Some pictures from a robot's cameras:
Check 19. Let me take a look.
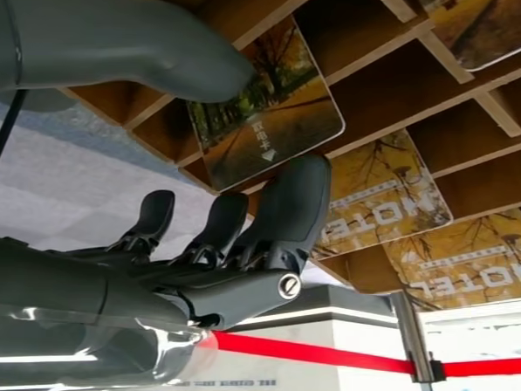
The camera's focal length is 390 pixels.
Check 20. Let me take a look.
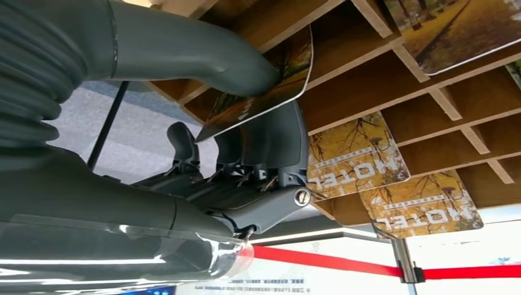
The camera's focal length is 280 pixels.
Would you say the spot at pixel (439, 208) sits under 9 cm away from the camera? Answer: no
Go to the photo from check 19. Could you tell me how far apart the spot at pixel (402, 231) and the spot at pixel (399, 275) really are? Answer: 6.1 cm
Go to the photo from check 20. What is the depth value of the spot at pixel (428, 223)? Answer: 18.4 cm
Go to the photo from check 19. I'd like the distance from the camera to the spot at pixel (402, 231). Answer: 15.7 cm
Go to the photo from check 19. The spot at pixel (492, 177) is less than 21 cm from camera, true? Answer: yes
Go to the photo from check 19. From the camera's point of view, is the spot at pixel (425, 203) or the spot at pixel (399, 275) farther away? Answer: the spot at pixel (399, 275)
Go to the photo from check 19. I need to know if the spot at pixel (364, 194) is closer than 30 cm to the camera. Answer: yes
